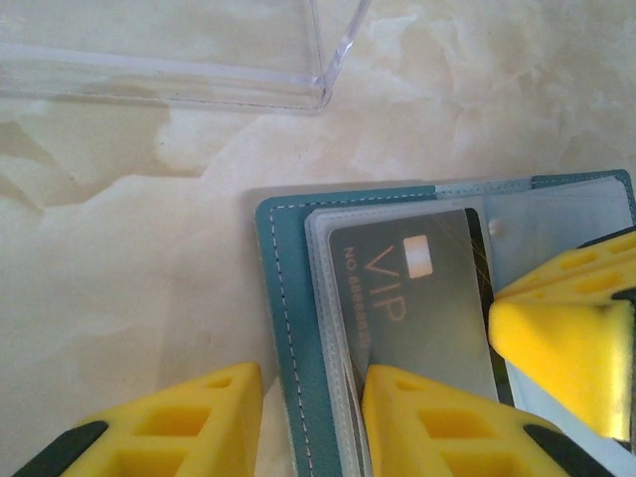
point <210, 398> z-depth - 7.3 centimetres
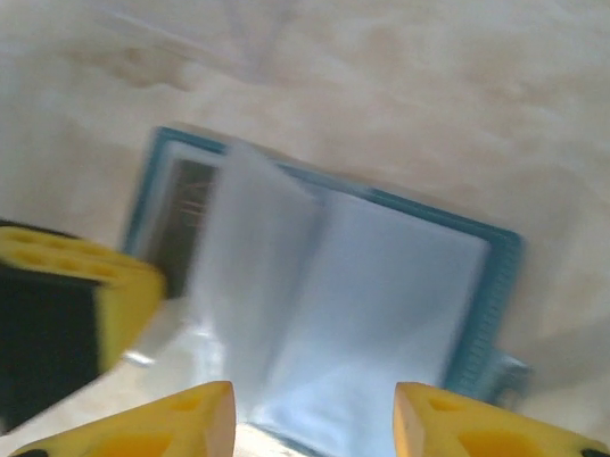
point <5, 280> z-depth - 12.7 centimetres
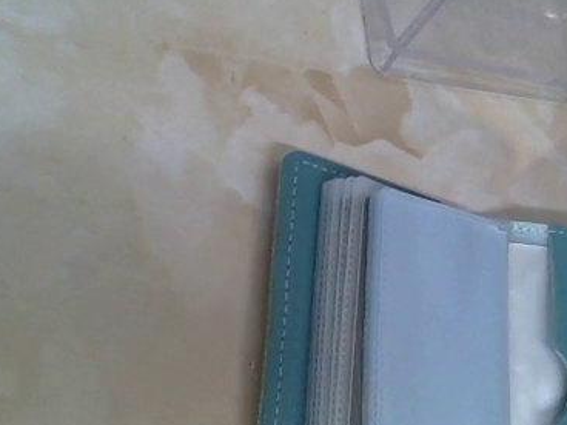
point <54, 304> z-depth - 12.1 centimetres
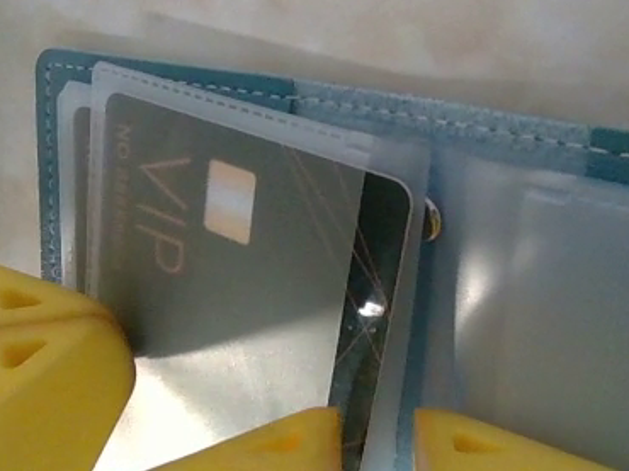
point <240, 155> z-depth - 10.0 centimetres
